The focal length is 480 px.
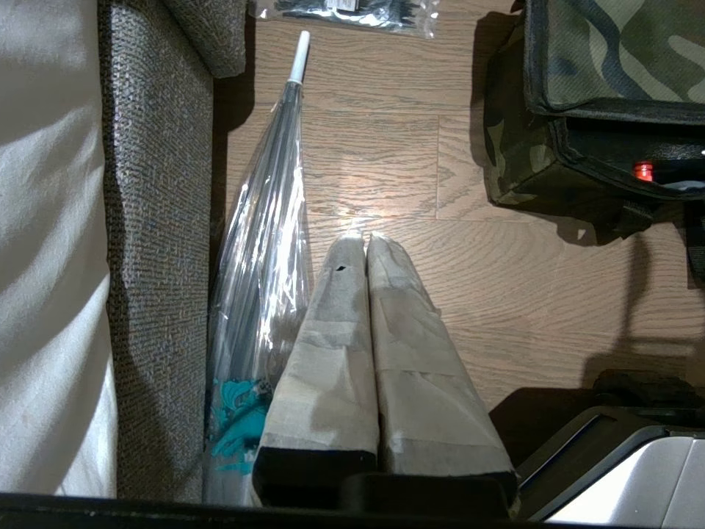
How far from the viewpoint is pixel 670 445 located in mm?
387

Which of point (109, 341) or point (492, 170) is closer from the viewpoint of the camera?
point (109, 341)

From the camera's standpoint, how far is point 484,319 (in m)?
0.60

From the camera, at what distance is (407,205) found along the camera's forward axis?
59.9 centimetres

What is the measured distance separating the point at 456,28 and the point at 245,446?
1.825ft

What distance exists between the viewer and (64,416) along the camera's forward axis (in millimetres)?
213

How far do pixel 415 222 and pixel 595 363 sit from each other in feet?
0.93

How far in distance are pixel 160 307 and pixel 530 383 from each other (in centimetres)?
46.7

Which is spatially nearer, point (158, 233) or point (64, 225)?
point (64, 225)

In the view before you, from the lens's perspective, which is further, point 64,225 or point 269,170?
point 269,170

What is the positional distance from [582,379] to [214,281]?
1.543 feet

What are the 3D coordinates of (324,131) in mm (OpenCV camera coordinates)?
(-36, -166, 597)

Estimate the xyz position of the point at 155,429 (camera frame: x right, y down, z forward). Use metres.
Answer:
(-0.144, 0.120, 0.334)

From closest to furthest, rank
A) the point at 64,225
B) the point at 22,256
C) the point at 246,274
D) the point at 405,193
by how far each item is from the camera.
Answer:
the point at 22,256, the point at 64,225, the point at 246,274, the point at 405,193

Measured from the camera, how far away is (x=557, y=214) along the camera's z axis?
0.59 meters

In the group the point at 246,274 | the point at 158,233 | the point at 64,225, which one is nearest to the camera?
the point at 64,225

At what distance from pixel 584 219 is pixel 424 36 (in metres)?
0.30

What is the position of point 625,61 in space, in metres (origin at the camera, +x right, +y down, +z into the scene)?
(0.238, -0.178, 0.431)

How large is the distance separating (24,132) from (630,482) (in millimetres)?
465

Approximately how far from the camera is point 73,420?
0.22 metres

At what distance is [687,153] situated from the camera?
46.6cm

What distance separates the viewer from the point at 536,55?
427 millimetres

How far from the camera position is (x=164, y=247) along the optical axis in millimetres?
337
